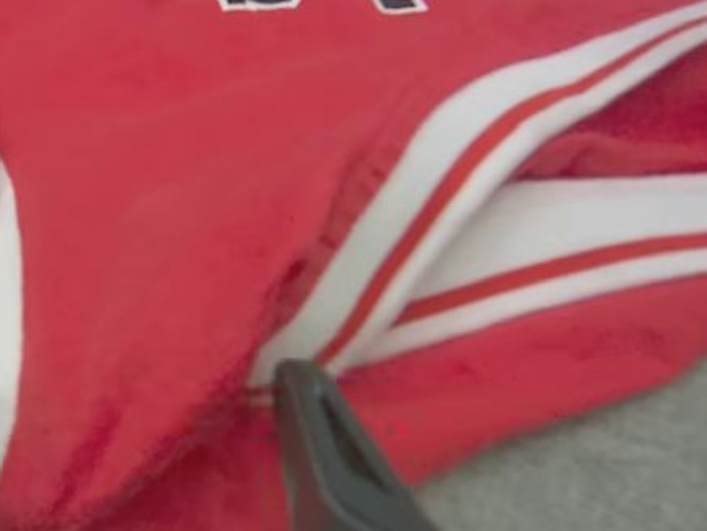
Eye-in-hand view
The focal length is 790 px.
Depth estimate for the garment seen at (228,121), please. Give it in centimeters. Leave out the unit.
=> 16.5
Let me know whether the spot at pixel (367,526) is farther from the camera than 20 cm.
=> no
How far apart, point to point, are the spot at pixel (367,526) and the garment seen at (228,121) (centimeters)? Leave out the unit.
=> 10.4
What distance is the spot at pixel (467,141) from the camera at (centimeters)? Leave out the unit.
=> 13.9
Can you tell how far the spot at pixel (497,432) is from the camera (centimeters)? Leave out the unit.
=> 12.5
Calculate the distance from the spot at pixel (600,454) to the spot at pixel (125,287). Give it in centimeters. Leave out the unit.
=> 7.4
